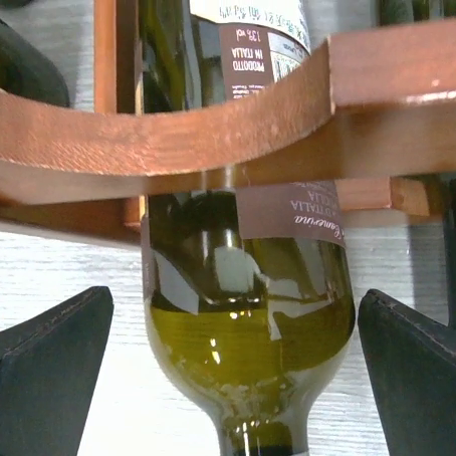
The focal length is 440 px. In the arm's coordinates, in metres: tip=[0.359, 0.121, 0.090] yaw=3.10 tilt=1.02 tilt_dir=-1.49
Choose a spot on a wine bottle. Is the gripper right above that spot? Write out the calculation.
Wine bottle: at (249, 301)
Going straight down, the gripper lands at: (231, 299)
Offset right in the picture ≈ 0.011 m
Offset up in the picture ≈ -0.001 m
Picture right, in the arm's axes = (cos(yaw), sin(yaw)) = (cos(3.10), sin(3.10)) = (-0.999, 0.042)
Picture up, in the arm's axes = (-sin(yaw), cos(yaw)) = (-0.042, -0.999)
Move = offset right × picture right + offset up × picture up = 0.011 × (-0.999, 0.042) + (-0.001) × (-0.042, -0.999) = (-0.011, 0.001) m
Target = tip + move = (0.359, 0.121) + (-0.011, 0.001) = (0.348, 0.122) m
Length of the move = √((-0.011)² + 0.001²) = 0.011 m
Lined up (within 0.02 m)? 0.011 < 0.02, so yes
